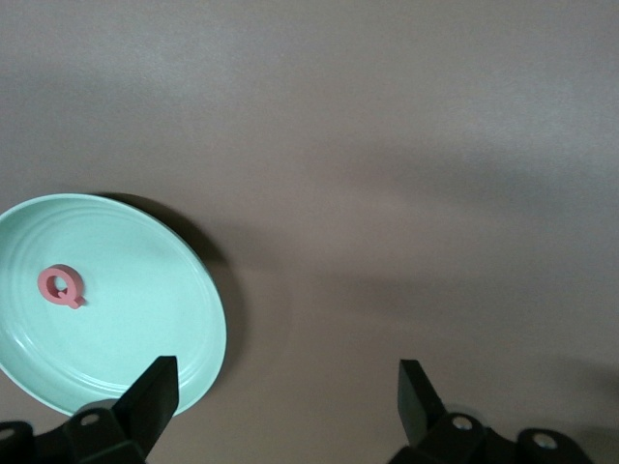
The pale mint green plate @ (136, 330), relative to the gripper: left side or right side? For the pale mint green plate @ (136, 330), it's left.
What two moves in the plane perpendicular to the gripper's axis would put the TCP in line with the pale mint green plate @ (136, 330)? To center the pale mint green plate @ (136, 330) on the tool axis, the gripper moves 136 mm to the left and 29 mm down.
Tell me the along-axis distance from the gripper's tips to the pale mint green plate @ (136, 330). Still 143 mm.
